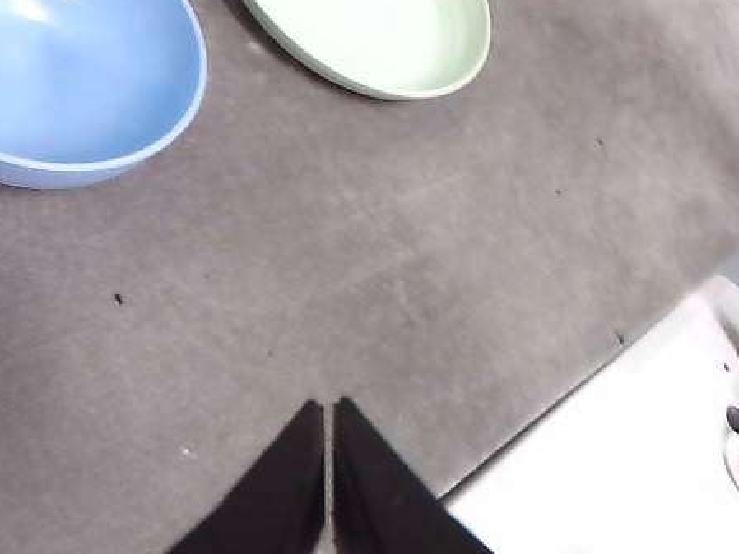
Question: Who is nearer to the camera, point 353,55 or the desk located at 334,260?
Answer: the desk located at 334,260

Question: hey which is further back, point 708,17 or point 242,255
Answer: point 708,17

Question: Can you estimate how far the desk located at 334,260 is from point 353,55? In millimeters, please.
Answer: 145 millimetres

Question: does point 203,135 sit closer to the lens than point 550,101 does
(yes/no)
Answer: yes

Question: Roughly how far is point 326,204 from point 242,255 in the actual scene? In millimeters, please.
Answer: 64 millimetres

